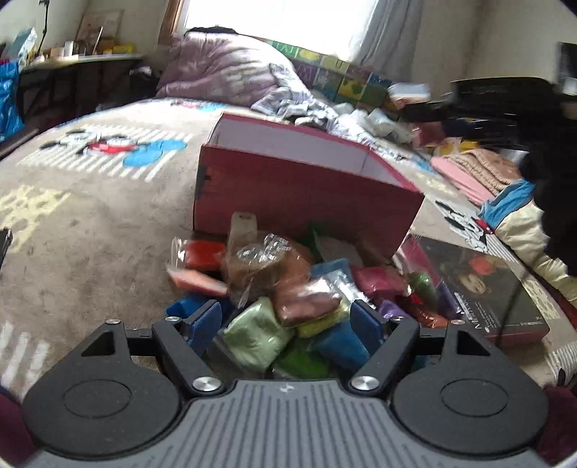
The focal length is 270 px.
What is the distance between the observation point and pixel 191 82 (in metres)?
1.055

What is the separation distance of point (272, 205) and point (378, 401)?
25.9 cm

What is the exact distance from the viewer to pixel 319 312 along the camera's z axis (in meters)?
0.205

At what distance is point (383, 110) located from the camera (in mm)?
1725

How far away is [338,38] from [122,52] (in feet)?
4.837

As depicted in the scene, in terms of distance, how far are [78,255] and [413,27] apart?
2174 mm

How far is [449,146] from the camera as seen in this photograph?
4.593 feet

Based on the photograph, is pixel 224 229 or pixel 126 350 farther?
pixel 224 229

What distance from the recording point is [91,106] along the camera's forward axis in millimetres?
1439

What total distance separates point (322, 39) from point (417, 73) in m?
0.743

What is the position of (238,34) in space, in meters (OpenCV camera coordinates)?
(-0.271, -1.179, 1.198)

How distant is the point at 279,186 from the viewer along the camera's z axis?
0.935 feet

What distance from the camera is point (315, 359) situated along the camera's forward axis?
19.9cm

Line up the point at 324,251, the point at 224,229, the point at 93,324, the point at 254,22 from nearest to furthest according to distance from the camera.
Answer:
the point at 93,324 < the point at 324,251 < the point at 224,229 < the point at 254,22

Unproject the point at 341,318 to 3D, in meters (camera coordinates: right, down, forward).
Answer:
(0.045, 0.064, 0.211)

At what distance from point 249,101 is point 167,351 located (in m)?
1.247

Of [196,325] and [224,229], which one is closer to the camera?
[196,325]

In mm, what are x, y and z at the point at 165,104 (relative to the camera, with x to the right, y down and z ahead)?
(-479, -542, 903)

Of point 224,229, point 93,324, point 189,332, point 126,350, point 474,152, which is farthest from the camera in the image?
point 474,152

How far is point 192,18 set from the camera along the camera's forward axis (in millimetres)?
1316

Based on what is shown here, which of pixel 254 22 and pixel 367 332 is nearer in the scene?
pixel 367 332

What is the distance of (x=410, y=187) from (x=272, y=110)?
36.89 inches

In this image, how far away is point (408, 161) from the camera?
3.522ft
